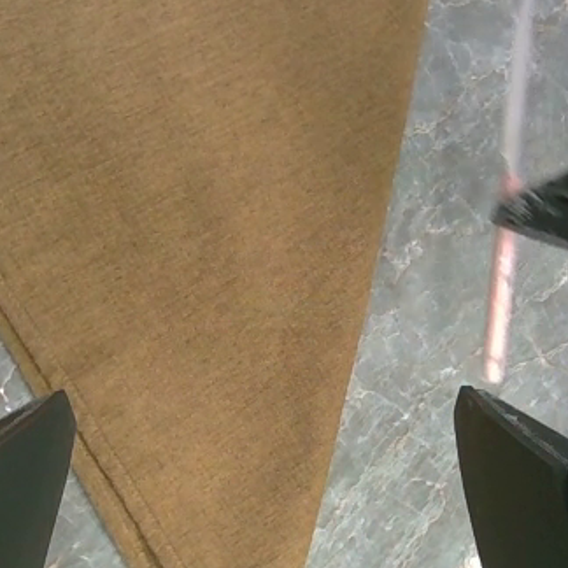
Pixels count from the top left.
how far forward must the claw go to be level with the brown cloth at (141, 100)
Around 23.7 centimetres forward.
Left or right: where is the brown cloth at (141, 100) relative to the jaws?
left
